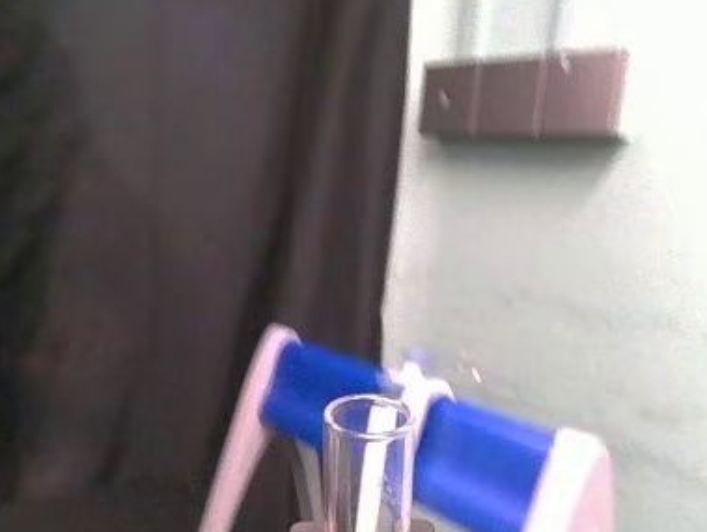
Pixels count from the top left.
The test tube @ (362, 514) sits 13.4 centimetres from the camera.
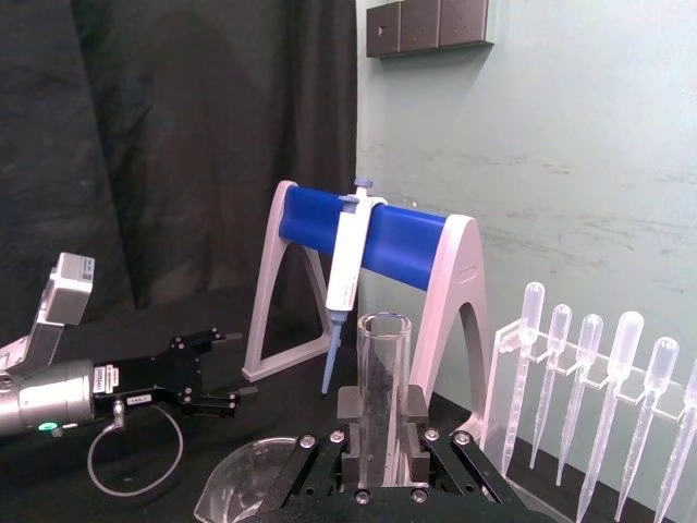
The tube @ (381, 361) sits 13.8 centimetres from the camera.
